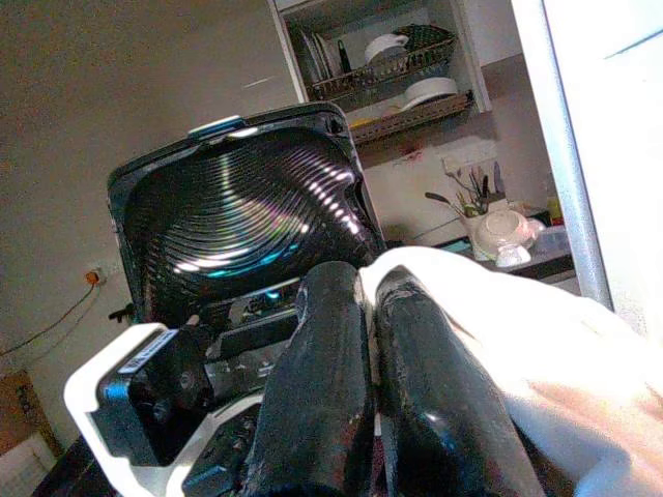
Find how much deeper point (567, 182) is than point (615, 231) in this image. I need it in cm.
4.3
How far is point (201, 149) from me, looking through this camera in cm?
76.7
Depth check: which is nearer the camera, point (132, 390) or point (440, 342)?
point (440, 342)
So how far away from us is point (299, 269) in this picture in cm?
74.3
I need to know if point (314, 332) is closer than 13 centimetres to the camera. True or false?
True
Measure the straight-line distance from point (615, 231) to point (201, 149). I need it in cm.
67.3
